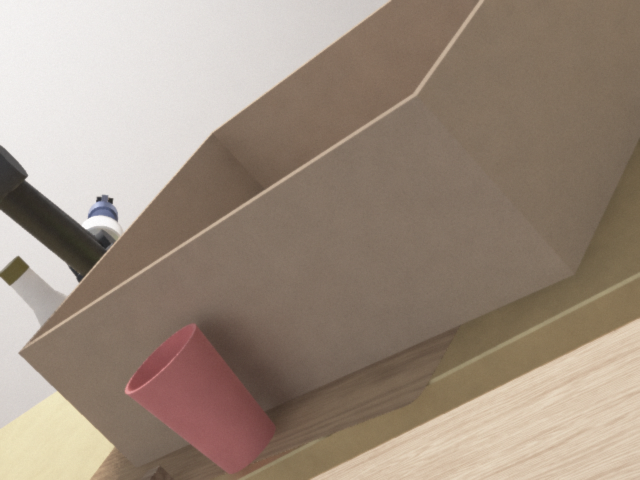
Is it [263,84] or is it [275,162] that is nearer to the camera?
[275,162]

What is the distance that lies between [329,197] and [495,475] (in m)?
1.915

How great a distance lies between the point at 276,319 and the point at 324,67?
1.365 ft

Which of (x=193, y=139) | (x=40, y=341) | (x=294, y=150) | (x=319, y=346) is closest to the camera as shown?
(x=319, y=346)

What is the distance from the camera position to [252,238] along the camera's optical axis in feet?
3.390

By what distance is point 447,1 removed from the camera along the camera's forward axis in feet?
4.226

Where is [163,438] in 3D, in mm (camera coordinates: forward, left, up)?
(1276, 154, -195)

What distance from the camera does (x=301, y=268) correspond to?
1030 millimetres

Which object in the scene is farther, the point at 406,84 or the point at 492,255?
the point at 406,84

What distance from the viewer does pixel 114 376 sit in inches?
49.04

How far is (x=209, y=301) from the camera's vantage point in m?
1.108

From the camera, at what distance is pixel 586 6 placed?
3.422 ft

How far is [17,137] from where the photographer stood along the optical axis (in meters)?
4.521

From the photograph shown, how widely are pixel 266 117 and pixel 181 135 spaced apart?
3.338 metres

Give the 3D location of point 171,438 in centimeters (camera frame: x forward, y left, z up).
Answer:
(127.0, 14.5, -19.4)

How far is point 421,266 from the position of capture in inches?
38.17

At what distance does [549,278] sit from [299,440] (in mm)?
259
